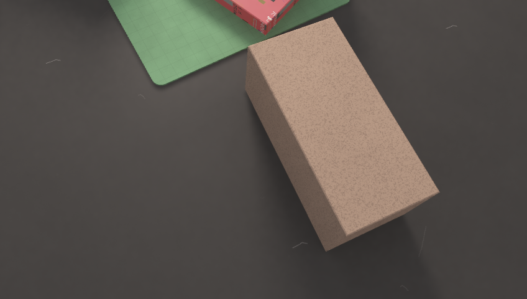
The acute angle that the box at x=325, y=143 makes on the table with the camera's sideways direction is 65 degrees.
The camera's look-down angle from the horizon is 68 degrees.
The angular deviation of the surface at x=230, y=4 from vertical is 1 degree.
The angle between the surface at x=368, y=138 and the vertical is 90 degrees.
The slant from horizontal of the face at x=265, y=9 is 0 degrees.
